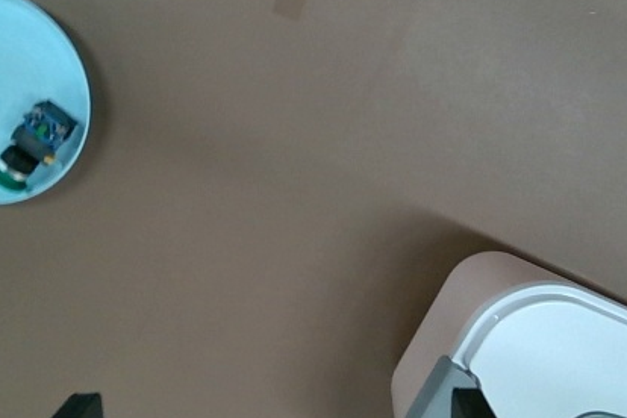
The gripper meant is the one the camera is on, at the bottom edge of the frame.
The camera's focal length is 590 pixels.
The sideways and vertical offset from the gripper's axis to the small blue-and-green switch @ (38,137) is 22 centimeters left and 7 centimeters up.
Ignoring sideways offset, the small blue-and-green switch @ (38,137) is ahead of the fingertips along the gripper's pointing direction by 33 centimeters.
